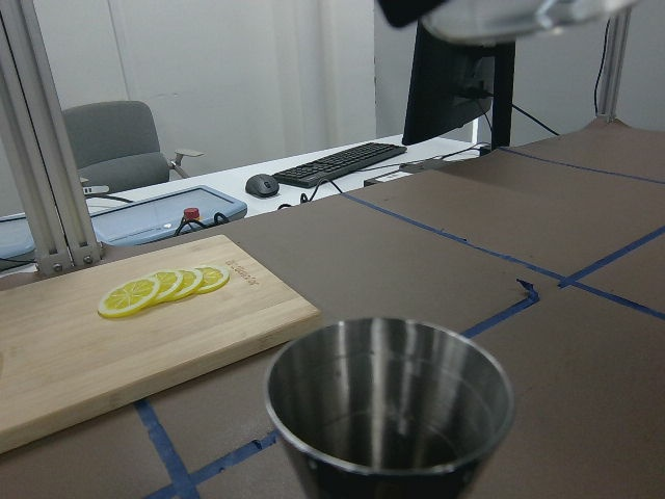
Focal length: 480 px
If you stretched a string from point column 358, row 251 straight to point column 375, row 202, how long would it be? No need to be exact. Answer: 0.18 meters
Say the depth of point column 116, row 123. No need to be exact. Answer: 2.15 meters
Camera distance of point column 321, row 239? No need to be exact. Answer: 0.62 meters
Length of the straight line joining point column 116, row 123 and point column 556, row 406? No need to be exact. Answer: 2.24 meters
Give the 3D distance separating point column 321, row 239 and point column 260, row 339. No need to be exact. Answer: 0.24 meters
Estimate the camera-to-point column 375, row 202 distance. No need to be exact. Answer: 0.74 meters
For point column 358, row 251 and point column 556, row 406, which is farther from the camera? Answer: Point column 358, row 251
